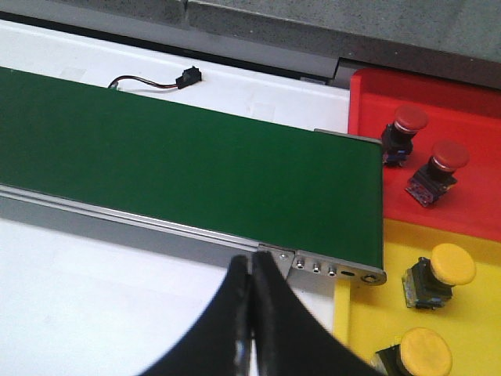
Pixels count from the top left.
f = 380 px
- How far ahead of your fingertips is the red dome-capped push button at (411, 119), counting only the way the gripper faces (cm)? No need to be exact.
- approx. 34 cm
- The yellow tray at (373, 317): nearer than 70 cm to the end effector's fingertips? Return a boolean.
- true
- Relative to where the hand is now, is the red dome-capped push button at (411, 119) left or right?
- right
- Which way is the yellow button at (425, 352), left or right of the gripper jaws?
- right
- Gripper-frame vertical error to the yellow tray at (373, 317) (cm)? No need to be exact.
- down by 19 cm
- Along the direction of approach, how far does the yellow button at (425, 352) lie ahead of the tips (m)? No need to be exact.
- approx. 0.13 m
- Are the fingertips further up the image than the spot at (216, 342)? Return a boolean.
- true
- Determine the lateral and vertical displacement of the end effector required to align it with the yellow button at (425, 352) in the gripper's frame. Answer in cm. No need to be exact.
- right by 13 cm / down by 15 cm
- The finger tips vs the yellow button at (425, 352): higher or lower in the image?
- higher
